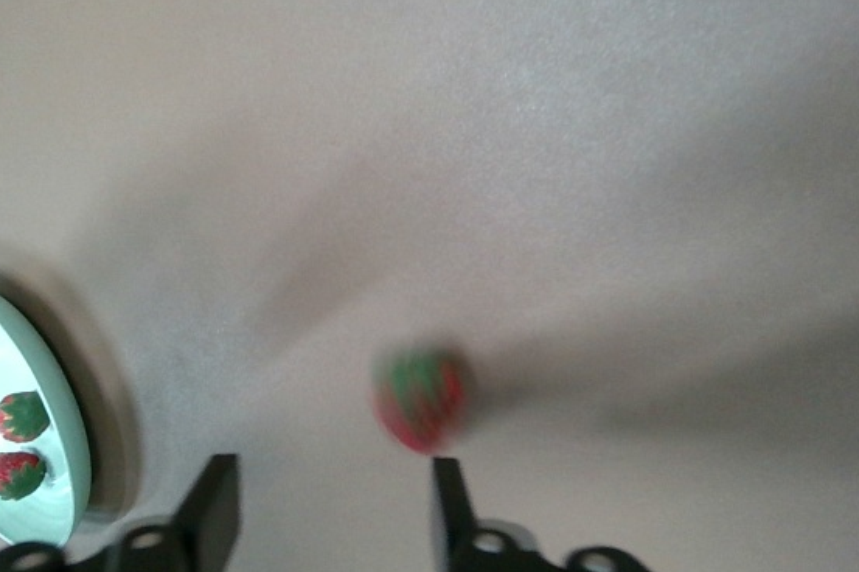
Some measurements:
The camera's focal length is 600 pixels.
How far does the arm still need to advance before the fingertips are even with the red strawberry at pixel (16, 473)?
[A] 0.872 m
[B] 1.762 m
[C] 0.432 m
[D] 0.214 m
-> D
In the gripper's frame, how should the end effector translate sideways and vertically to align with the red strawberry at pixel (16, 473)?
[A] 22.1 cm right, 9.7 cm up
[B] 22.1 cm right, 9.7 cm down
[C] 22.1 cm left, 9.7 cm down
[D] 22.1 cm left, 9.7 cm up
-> C
